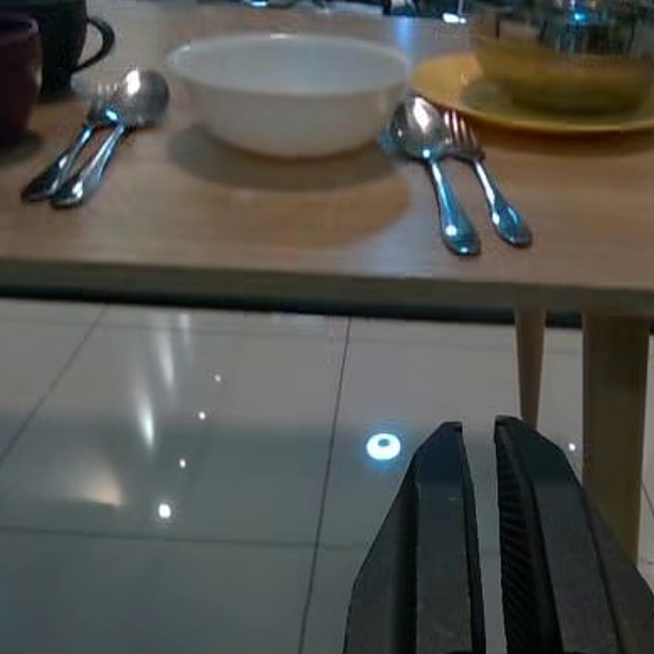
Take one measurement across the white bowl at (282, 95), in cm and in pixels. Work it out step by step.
Physical size ≈ 12.4 cm
Edges: (192, 95), (402, 95)
Size in pixels = 402 − 192 = 210 px
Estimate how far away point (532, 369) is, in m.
1.163
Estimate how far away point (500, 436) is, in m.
0.096
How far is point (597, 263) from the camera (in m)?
0.336
